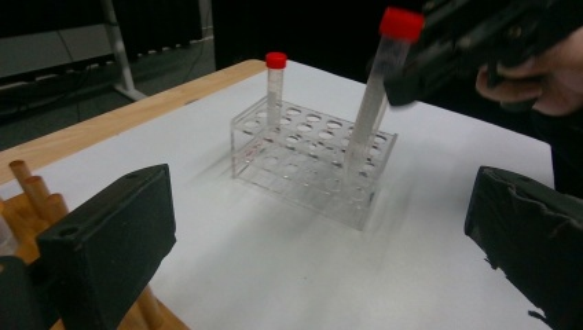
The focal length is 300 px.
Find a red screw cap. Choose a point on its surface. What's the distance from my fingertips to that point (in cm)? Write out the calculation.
Where the fingertips would meet: at (316, 185), depth ≈ 11.4 cm
Red screw cap: at (402, 24), depth ≈ 15.4 cm
Forward = object depth - fingertip depth = 15.4 - 11.4 = 4.0 cm
Right of the fingertips ≈ 4.8 cm
Down from the fingertips ≈ -8.1 cm
Distance = sqrt(forward^2 + right^2 + down^2) = sqrt(4.0^2 + 4.8^2 + (-8.1)^2) = 10.2 cm
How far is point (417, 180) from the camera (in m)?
0.366
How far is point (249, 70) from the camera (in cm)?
64.2
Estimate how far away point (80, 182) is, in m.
0.314
